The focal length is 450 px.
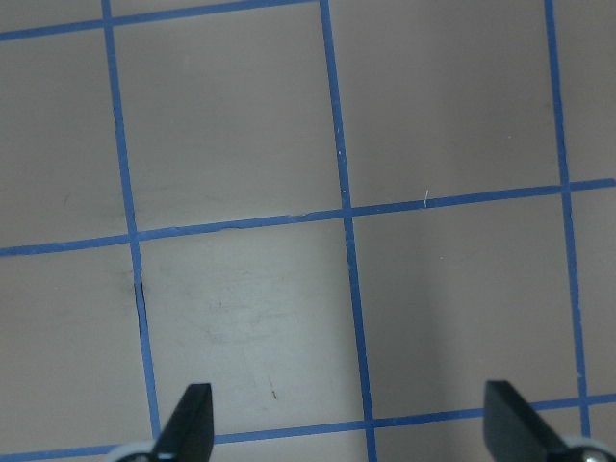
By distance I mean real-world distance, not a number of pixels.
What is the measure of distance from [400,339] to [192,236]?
0.852 feet

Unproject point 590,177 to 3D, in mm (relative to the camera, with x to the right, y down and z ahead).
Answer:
(305, -58, 487)

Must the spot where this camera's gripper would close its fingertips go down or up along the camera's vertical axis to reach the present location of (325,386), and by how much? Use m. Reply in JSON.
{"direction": "down", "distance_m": 0.117}

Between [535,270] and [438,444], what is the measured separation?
222mm

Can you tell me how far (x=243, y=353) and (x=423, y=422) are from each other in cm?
21.6

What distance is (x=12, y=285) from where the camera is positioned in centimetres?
50.2

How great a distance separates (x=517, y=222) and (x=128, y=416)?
487 millimetres

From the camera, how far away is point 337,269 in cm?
49.5

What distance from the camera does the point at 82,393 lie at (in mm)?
505

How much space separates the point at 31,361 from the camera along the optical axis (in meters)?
0.505

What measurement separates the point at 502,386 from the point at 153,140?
452 mm

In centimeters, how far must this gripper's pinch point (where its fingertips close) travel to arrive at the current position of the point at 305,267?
33.6

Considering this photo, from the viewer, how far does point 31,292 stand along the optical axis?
1.647 ft

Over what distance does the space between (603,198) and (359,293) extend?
0.287 m

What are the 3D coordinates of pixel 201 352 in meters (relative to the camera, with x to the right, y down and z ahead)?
(-0.124, 0.138, 0.501)

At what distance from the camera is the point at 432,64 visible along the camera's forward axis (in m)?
0.487

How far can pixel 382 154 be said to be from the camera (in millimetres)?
491

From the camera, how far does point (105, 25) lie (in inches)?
19.36

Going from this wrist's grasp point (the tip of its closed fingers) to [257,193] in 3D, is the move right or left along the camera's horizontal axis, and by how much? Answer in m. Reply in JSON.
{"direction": "left", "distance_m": 0.073}

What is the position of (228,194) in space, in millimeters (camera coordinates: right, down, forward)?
(-93, -39, 495)

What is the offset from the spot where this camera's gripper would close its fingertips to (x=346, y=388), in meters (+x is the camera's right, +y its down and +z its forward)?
(0.027, 0.119, 0.338)

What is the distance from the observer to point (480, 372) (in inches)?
19.51
